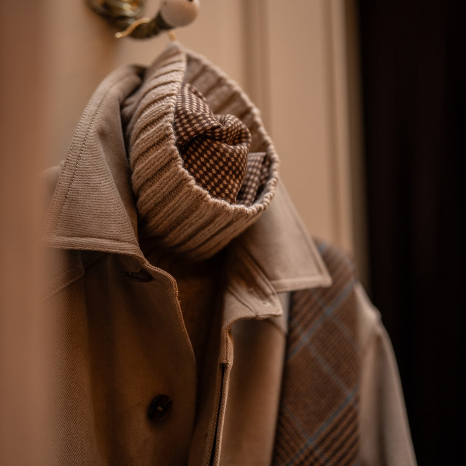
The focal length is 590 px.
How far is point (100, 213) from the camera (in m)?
0.385
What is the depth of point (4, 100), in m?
0.256
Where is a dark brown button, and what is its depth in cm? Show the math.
Position in the image: (138, 275)
Opposite edges: (123, 274), (151, 277)
Span in pixels = sqrt((151 - 123)^2 + (277 - 274)^2) = 28 px
True span ≈ 2.0 cm
Depth = focal length * true span / span in pixels = 590 * 2.0 / 28 = 42.1 cm
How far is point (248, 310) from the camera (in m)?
0.419
